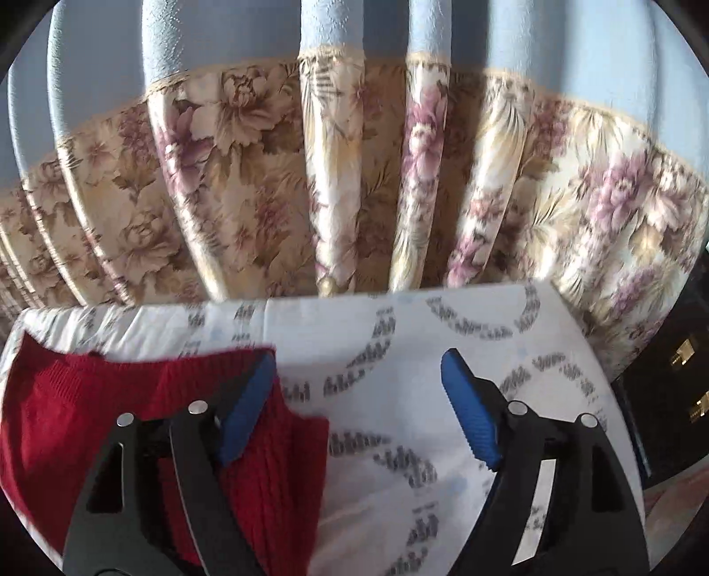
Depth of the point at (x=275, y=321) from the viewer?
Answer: 26.6 centimeters
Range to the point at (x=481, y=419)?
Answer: 7.1 centimeters
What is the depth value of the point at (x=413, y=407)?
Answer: 20.2 centimeters
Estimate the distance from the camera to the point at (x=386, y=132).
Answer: 32.6 centimeters
